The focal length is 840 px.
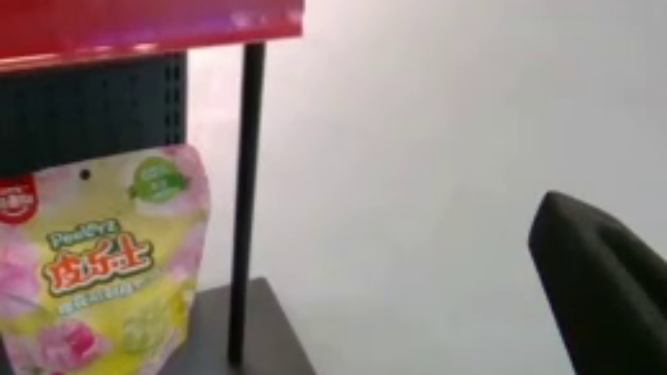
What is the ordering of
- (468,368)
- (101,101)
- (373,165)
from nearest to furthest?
(101,101) → (468,368) → (373,165)

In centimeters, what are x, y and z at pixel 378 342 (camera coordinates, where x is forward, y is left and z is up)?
(145.5, -6.9, -26.0)

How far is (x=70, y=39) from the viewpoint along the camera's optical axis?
0.340m

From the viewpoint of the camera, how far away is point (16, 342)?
0.630 meters

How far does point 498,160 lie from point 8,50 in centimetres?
160.9

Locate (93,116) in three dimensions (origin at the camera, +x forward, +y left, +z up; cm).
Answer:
(76.9, 22.1, 6.6)

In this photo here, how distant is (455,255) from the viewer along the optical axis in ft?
5.386

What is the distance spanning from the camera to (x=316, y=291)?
152.2cm

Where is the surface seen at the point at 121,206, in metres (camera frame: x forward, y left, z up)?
(0.595, 0.151, -0.013)

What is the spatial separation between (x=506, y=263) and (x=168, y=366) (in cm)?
102.3

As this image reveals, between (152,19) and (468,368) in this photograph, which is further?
(468,368)

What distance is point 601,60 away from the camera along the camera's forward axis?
7.212 ft

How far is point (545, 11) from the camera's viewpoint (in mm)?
2329

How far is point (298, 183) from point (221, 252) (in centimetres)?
25.3

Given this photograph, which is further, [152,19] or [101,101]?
[101,101]

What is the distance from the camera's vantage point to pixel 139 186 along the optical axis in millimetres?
595

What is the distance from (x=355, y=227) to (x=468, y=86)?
555 millimetres

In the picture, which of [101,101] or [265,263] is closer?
[101,101]

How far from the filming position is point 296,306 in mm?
1487

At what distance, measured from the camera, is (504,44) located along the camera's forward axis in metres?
2.196

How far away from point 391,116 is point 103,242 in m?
1.375

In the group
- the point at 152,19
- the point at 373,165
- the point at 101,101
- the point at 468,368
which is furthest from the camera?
the point at 373,165

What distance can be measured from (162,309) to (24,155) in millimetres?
220
